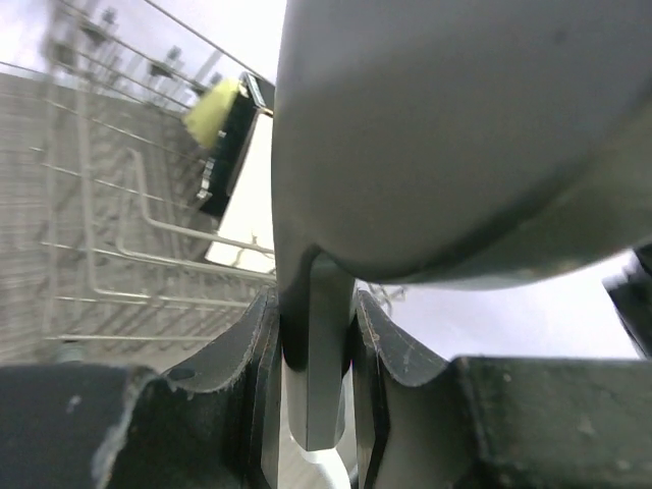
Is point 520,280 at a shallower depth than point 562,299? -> yes
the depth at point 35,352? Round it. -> 38 cm
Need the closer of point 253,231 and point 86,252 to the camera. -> point 86,252
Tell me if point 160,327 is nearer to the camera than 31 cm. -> no
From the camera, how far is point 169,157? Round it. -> 63 cm
